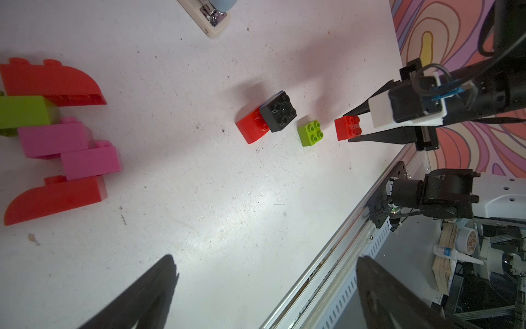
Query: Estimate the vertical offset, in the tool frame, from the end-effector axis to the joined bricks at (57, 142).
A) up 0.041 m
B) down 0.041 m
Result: A)
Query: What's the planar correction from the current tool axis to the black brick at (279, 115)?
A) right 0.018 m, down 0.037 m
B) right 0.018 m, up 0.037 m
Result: B)
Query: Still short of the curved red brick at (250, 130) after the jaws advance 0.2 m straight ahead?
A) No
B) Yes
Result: A)
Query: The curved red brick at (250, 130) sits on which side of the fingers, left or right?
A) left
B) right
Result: A)
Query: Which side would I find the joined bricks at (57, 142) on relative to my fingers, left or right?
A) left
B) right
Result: A)
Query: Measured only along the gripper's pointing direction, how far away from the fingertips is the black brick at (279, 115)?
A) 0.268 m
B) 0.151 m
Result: B)
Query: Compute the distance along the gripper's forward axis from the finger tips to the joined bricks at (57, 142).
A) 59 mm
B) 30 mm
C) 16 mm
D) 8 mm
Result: A)
